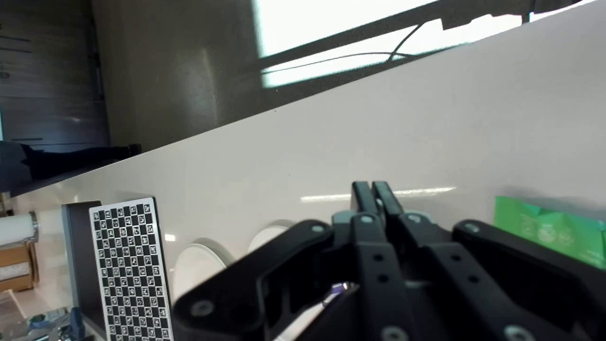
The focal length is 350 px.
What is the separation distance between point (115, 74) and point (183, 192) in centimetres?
294.8

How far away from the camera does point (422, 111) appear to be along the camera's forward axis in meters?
0.277

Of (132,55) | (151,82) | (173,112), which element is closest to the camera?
(173,112)

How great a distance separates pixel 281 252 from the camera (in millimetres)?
107

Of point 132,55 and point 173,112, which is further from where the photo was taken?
point 132,55

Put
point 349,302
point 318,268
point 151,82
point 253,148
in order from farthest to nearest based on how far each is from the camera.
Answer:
1. point 151,82
2. point 253,148
3. point 318,268
4. point 349,302

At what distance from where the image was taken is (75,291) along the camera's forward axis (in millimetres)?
1208

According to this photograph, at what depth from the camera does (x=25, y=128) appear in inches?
105.55

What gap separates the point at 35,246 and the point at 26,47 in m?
1.850

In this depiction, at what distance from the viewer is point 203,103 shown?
2033 mm

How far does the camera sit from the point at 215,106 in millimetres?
1954

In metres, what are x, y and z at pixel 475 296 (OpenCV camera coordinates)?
(0.039, 0.029, 0.080)

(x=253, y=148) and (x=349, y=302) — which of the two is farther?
(x=253, y=148)

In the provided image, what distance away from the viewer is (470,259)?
9.7 centimetres

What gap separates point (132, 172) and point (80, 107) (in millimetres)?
2714

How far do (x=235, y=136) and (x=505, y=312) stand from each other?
42.3 centimetres

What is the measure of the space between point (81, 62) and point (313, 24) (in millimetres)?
2532

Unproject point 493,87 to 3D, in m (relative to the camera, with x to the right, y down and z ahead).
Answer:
(0.128, -0.058, 0.238)

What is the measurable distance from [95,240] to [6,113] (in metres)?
2.647

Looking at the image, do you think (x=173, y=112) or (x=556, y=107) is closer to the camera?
(x=556, y=107)

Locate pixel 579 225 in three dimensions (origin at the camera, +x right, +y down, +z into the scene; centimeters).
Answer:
(15.2, 3.0, 19.3)

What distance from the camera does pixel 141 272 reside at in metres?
0.684

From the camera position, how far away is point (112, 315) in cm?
72.7
